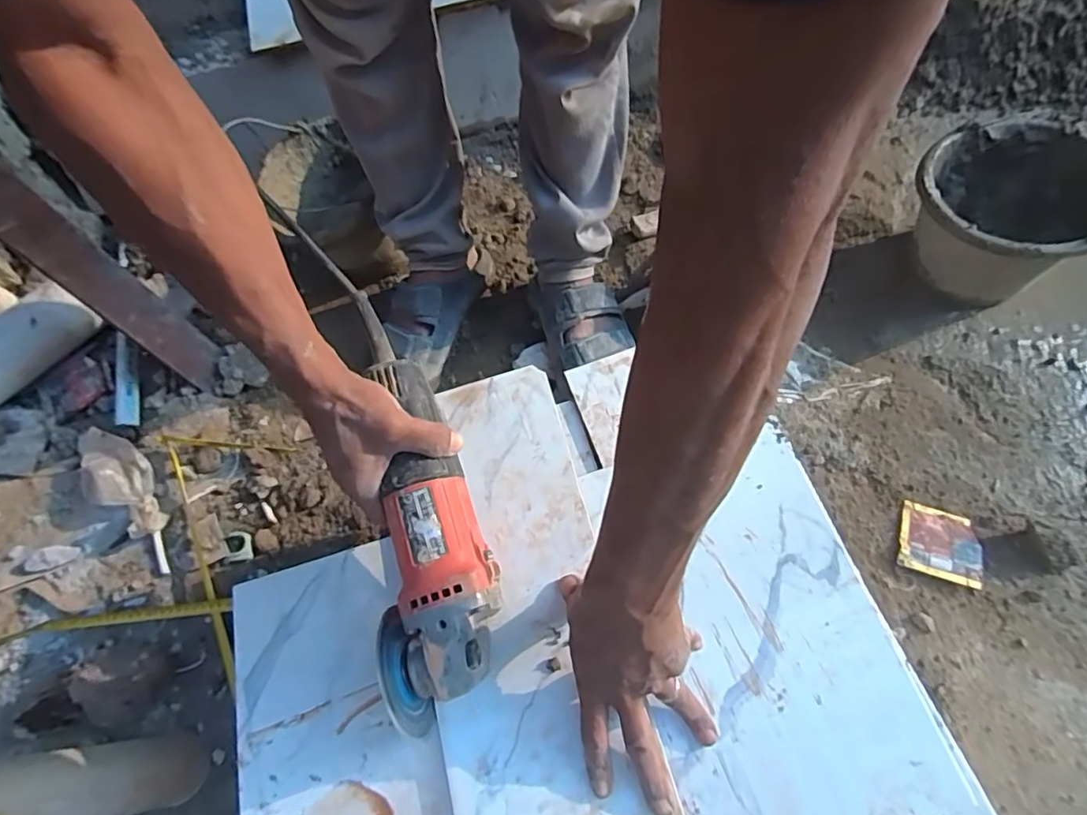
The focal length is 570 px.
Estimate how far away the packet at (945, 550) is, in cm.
66.9
